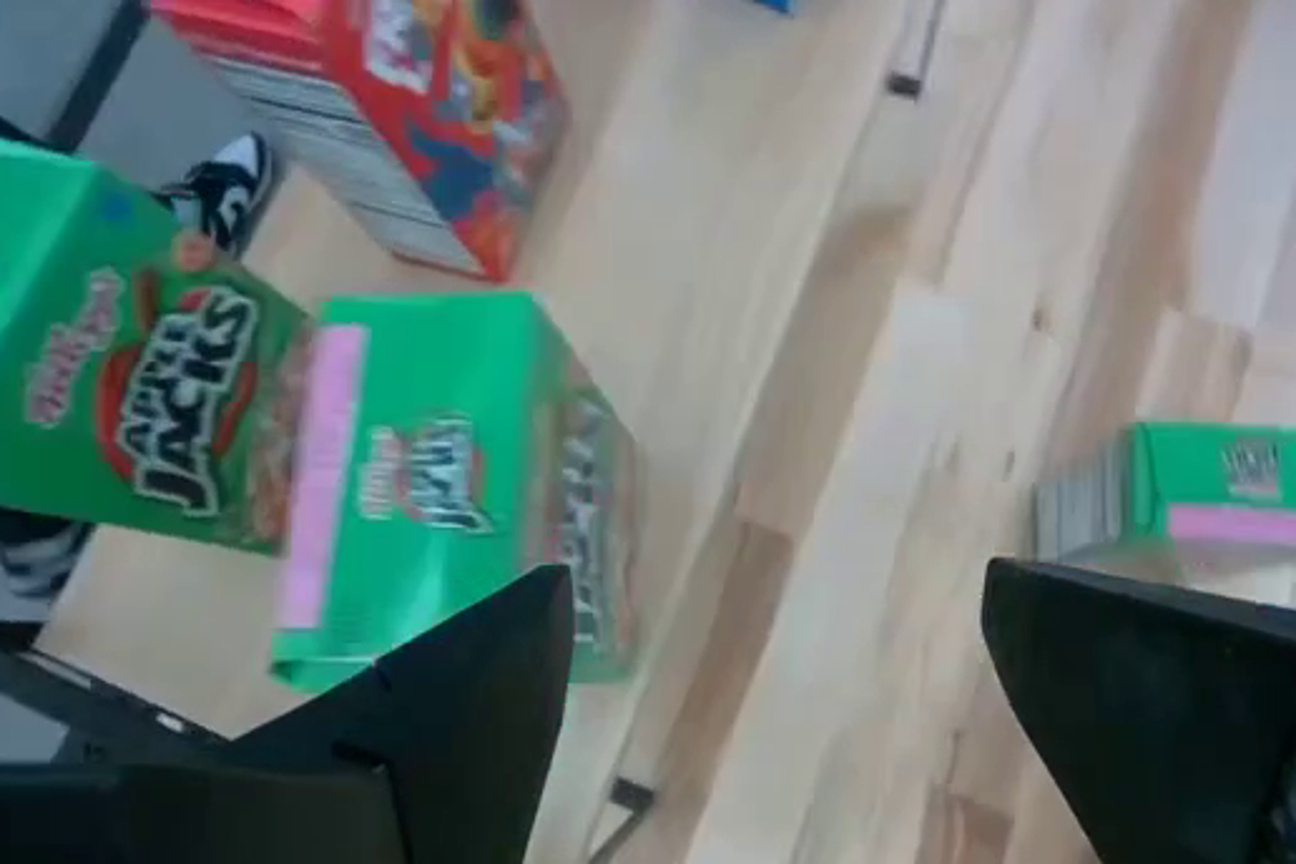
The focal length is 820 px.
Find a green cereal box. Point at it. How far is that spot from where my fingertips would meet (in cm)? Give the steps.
Where the fingertips would meet: pixel (776, 602), depth: about 11.0 cm
Green cereal box: pixel (99, 352), depth: about 17.6 cm
Ahead = object depth - fingertip depth = 17.6 - 11.0 = 6.6 cm
Right of the fingertips: about -14.2 cm
Down from the fingertips: about -4.3 cm
Total distance = sqrt(ahead^2 + right^2 + down^2) = sqrt(6.6^2 + (-14.2)^2 + (-4.3)^2) = 16.2 cm
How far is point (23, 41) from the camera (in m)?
1.54
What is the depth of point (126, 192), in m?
0.17
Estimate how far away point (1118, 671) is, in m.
0.08
